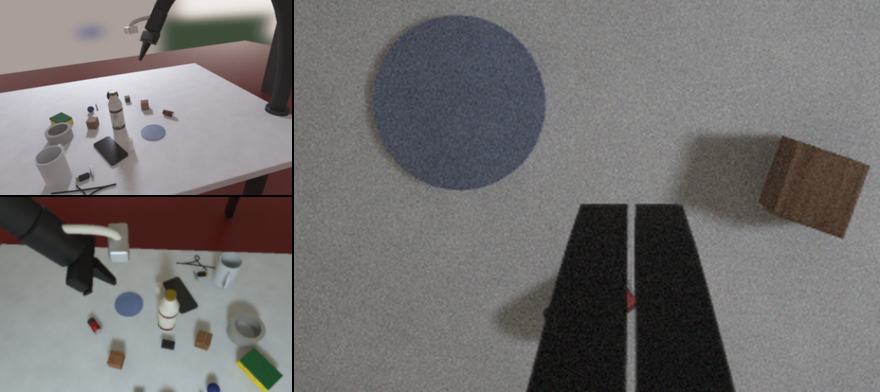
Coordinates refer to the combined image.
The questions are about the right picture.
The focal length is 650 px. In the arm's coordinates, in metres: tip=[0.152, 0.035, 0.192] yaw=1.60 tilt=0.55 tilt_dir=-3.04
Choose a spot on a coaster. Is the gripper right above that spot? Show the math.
Coaster: pixel (459, 102)
Where the gripper would land: (652, 122)
Gap right in the image ≈ -0.110 m
Gap up in the image ≈ 0.010 m
Image right, in the arm's axes = (cos(yaw), sin(yaw)) = (cos(1.60), sin(1.60)) = (-0.029, 1.000)
Image up, in the arm's axes = (-sin(yaw), cos(yaw)) = (-1.000, -0.029)
Move = gap right · image right + gap up · image up = -0.110 · (-0.029, 1.000) + 0.010 · (-1.000, -0.029) = (-0.007, -0.110) m
Goal = tip + move = (0.152, 0.035) + (-0.007, -0.110) = (0.145, -0.075) m
Length of the move = √((-0.007)² + (-0.110)²) = 0.110 m
Lined up (within 0.02 m)? 0.110 ≥ 0.02, so no
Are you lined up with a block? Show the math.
Block: pixel (814, 187)
Where the gripper would land: (652, 122)
Gap right in the image ≈ 0.082 m
Gap up in the image ≈ -0.030 m
Image right, in the arm's axes = (cos(yaw), sin(yaw)) = (cos(1.60), sin(1.60)) = (-0.029, 1.000)
Image up, in the arm's axes = (-sin(yaw), cos(yaw)) = (-1.000, -0.029)
Move = gap right · image right + gap up · image up = 0.082 · (-0.029, 1.000) + (-0.030) · (-1.000, -0.029) = (0.028, 0.083) m
Goal = tip + move = (0.152, 0.035) + (0.028, 0.083) = (0.180, 0.118) m
Length of the move = √(0.028² + 0.083²) = 0.088 m
Lined up (within 0.02 m)? 0.088 ≥ 0.02, so no
